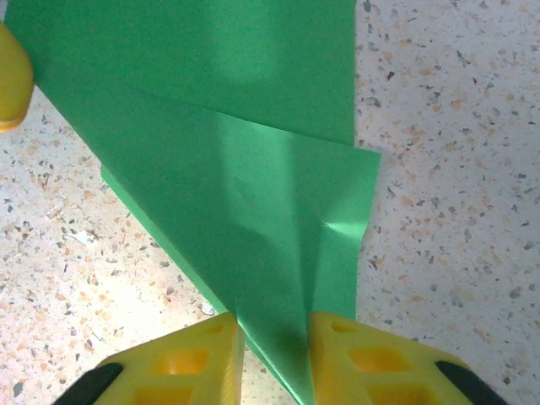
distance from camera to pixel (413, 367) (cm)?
Roughly 6.1 cm.
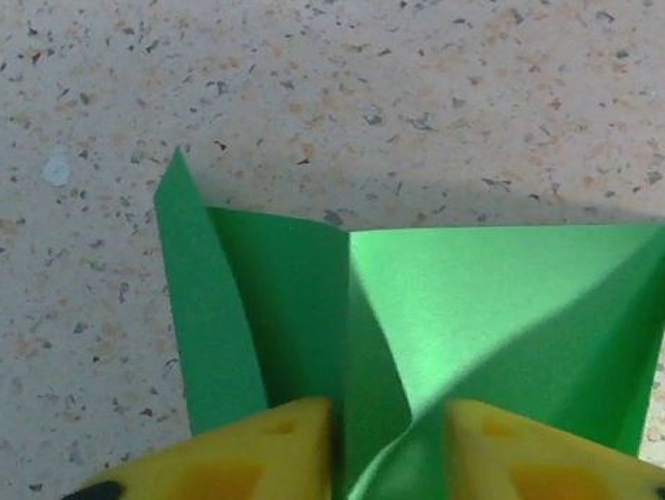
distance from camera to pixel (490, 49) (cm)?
Roughly 13.4 cm.
